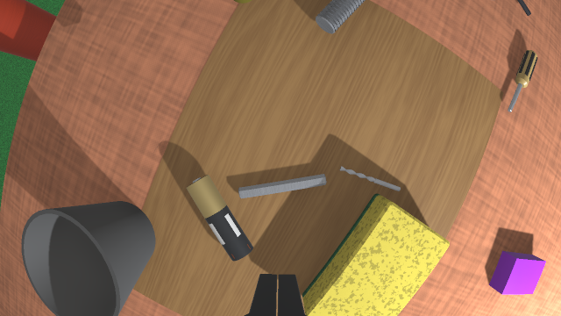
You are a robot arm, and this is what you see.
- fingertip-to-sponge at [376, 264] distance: 10.6 cm
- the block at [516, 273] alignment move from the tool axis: right: 25.5 cm, down: 7.0 cm
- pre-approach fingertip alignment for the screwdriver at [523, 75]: right: 25.3 cm, up: 13.9 cm
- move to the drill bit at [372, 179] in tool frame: right: 7.7 cm, up: 3.5 cm, forward: 10.3 cm
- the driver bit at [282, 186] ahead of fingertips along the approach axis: 9.7 cm
